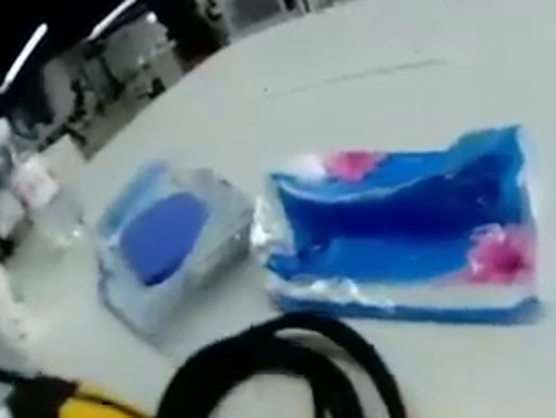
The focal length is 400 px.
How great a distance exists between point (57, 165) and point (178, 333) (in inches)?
80.85

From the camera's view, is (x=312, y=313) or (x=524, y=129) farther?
(x=524, y=129)

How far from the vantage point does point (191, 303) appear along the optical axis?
0.226 meters

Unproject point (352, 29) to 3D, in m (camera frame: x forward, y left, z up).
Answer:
(0.612, -0.107, 0.305)

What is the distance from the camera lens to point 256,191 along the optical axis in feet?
0.955

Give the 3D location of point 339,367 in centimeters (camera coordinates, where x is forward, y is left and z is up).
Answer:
(14.0, -2.2, -6.0)

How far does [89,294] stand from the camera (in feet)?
1.036

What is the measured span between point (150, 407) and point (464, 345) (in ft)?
0.513

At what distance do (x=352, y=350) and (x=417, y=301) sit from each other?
3.3 centimetres

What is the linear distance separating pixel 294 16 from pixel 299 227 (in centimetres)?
292.6

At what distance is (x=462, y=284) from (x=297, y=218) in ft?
0.297

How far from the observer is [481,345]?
12.1cm

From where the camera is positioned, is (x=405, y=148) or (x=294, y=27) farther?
(x=294, y=27)

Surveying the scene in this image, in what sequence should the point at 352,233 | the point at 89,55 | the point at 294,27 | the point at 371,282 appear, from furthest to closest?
the point at 89,55, the point at 294,27, the point at 352,233, the point at 371,282

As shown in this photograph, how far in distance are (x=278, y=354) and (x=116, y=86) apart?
19.447 feet

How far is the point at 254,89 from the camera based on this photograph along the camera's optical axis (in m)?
0.541

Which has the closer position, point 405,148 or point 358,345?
point 358,345

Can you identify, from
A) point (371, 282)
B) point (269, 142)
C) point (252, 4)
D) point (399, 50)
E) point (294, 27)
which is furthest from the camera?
point (252, 4)

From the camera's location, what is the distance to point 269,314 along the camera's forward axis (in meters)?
0.188

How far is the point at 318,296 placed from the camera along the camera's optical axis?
17.4 centimetres

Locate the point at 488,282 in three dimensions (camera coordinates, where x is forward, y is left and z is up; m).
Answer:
(0.135, -0.080, -0.028)

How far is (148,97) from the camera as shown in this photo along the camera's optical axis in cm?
467.8

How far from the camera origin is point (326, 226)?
195 millimetres
